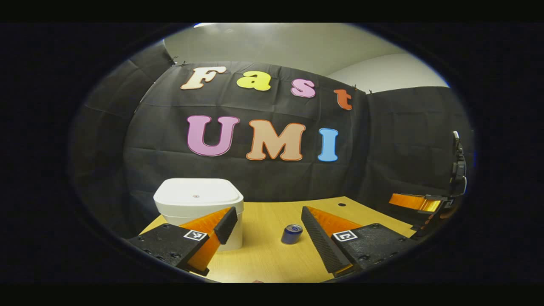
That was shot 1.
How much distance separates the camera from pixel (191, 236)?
0.06 m

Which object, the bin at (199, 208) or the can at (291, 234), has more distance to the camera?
the can

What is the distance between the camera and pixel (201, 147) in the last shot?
0.71 m

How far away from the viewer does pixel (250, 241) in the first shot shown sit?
0.41 m

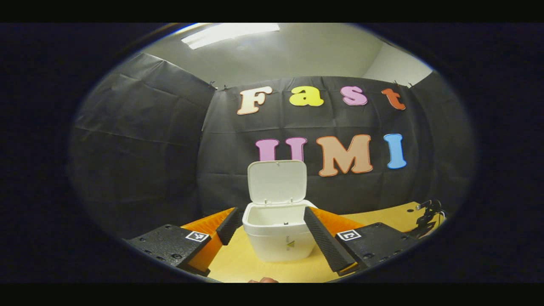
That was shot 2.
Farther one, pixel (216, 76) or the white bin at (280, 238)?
pixel (216, 76)

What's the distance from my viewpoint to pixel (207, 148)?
0.95 m

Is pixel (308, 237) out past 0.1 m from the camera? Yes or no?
yes

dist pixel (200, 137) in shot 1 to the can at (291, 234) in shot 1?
0.73 m

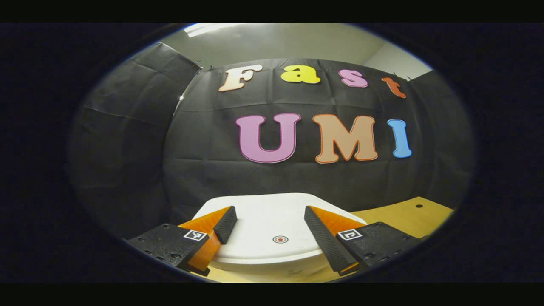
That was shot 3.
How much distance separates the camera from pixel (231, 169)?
0.65 m

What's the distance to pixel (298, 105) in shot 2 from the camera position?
0.87 m

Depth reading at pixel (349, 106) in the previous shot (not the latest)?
0.74 m

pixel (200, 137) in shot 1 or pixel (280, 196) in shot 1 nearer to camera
pixel (200, 137) in shot 1

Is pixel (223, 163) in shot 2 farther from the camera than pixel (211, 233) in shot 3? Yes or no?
yes

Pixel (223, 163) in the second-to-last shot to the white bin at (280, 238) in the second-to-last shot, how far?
0.75 m

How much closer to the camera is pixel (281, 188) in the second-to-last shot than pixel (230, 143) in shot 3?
0.25 m

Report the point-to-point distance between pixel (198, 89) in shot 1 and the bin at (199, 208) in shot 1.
0.86 m

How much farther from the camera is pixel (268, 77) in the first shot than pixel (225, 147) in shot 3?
0.16 m

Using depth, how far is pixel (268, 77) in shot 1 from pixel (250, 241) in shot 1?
1.10 m

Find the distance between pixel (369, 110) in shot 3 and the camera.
0.55 m

